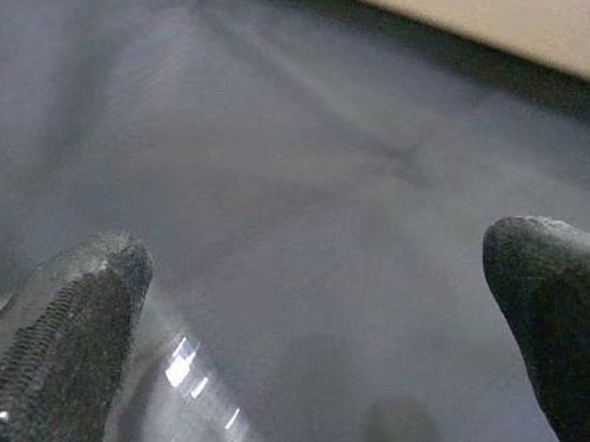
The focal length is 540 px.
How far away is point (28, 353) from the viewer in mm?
66

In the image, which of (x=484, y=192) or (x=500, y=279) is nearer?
(x=500, y=279)

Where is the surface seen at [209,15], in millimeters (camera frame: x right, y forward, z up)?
(-41, 254, 99)

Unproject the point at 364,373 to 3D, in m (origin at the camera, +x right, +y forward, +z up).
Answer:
(0.018, 0.148, -0.040)

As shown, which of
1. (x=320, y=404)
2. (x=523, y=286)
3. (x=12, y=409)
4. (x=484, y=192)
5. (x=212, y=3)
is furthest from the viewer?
(x=212, y=3)

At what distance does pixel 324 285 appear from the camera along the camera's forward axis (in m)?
0.167

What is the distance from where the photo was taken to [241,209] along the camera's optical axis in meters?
0.185

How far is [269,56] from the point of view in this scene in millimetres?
236

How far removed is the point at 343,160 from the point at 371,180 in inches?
0.53

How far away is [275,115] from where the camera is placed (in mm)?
215

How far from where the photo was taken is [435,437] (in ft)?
0.447

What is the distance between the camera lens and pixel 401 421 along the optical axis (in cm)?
13.9

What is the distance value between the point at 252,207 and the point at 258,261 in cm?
2.3

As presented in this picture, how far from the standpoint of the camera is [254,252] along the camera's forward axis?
174 millimetres

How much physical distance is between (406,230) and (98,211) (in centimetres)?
10.4

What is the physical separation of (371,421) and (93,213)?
0.361 ft

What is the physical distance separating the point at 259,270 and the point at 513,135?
11.3cm

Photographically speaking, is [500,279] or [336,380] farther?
[336,380]

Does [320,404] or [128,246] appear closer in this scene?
[128,246]

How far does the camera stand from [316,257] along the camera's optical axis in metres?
0.174

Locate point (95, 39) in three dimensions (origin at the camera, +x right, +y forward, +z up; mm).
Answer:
(-92, 242, 84)

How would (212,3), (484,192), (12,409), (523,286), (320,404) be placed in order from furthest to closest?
(212,3), (484,192), (320,404), (523,286), (12,409)

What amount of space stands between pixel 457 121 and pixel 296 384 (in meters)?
0.124
